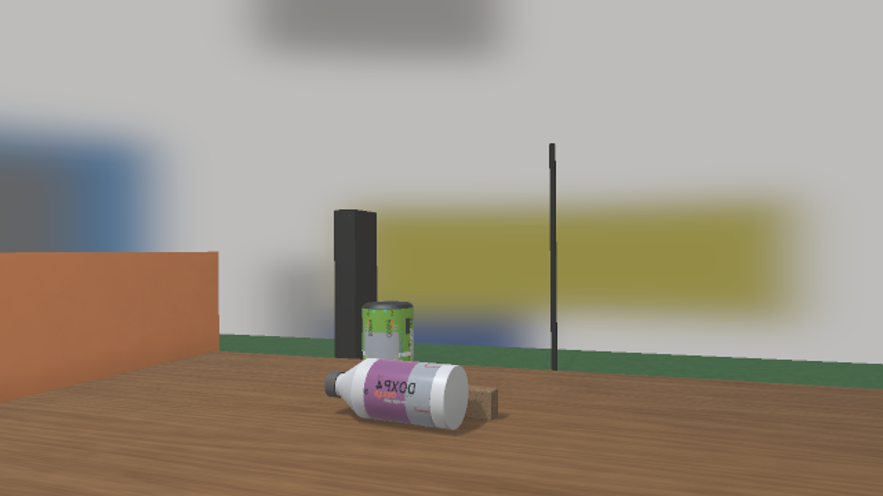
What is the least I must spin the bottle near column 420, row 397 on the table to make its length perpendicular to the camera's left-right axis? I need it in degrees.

65

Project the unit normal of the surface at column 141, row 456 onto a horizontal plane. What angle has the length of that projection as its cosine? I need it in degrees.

90

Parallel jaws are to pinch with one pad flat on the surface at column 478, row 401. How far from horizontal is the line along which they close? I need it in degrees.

0

